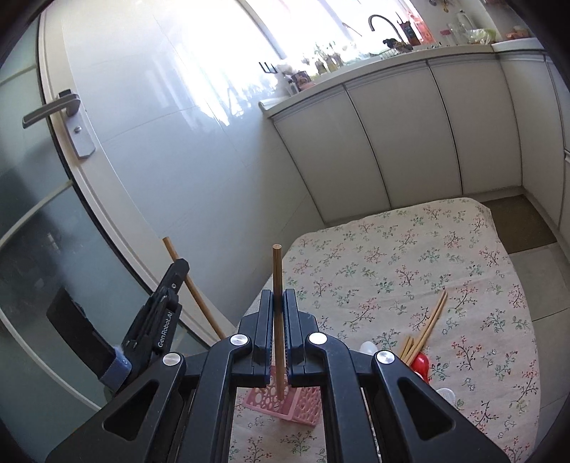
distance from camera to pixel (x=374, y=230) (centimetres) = 55
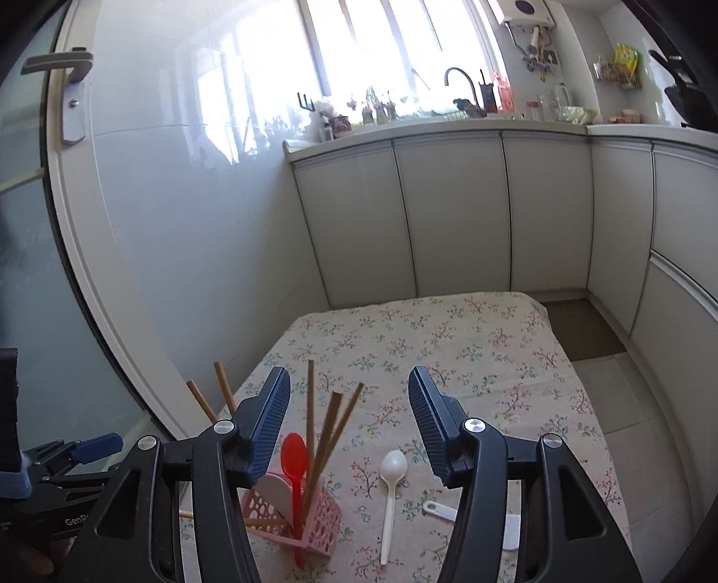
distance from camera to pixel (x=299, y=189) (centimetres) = 102
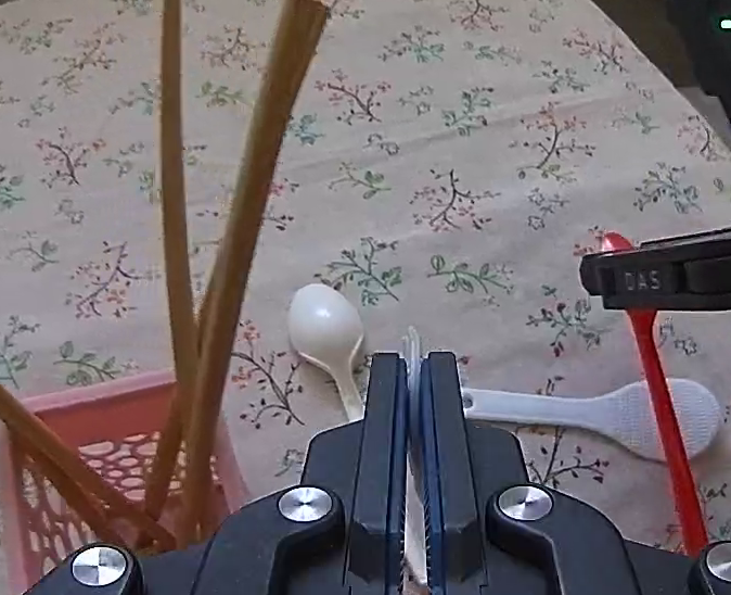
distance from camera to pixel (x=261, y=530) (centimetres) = 8
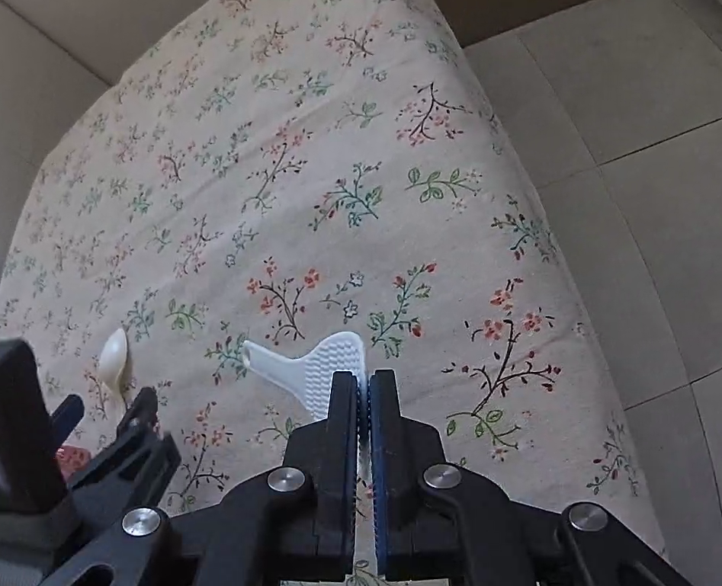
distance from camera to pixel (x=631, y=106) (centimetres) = 53
